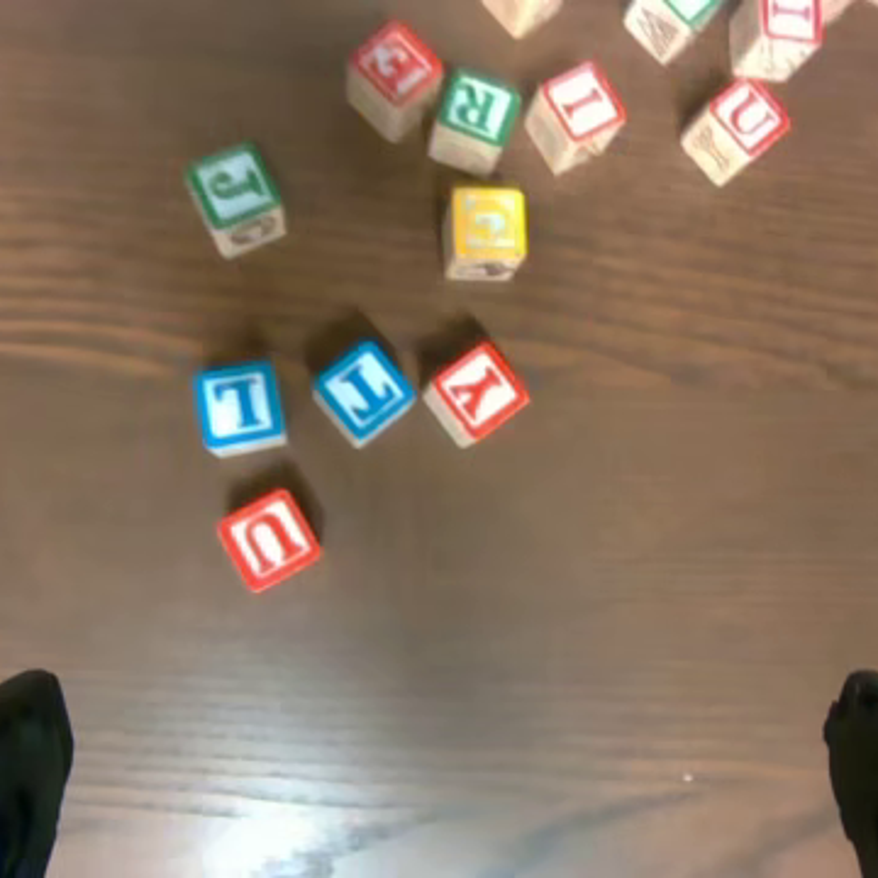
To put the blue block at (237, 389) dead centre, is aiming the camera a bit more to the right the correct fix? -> no
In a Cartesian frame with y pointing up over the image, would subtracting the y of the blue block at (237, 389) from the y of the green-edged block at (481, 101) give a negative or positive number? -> positive
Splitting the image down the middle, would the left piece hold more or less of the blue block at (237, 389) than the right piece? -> more
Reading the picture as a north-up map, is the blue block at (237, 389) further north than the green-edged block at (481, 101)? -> no
